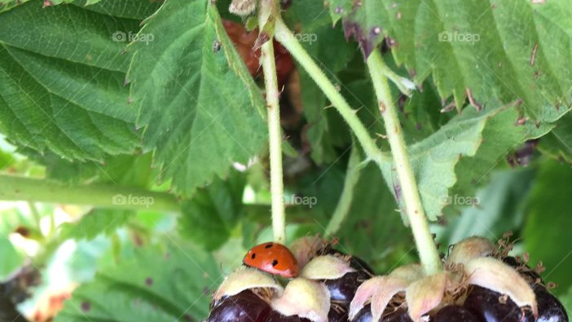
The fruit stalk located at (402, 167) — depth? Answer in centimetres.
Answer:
I'd estimate 12.7 centimetres.
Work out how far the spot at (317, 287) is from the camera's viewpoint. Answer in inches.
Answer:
That's 5.2 inches.
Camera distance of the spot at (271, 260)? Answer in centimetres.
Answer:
Depth: 13.3 centimetres.
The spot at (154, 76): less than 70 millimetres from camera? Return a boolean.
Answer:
false
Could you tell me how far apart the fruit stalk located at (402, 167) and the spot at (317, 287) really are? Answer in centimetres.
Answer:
The distance is about 1.7 centimetres.
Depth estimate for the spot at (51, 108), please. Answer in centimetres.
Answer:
About 16.1 centimetres from the camera.
